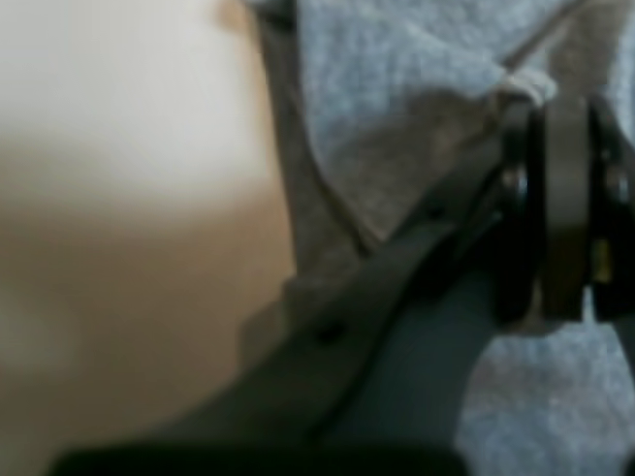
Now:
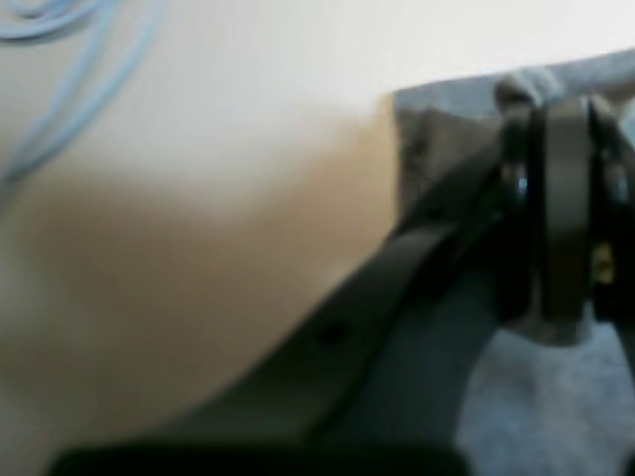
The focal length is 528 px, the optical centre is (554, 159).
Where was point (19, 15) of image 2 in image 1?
out of view
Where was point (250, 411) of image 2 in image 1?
on the gripper
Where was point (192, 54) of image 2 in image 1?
out of view
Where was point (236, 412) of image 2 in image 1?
on the gripper
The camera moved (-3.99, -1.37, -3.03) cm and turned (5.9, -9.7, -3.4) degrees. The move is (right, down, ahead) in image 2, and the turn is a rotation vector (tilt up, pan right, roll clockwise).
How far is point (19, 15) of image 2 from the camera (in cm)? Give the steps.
Same point in image 1: out of view, so can't triangulate
Depth by eye ≈ 22.0 cm
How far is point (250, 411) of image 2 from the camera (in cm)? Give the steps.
Same point in image 1: it moves with the camera, so can't triangulate
Depth by eye ≈ 5.2 cm
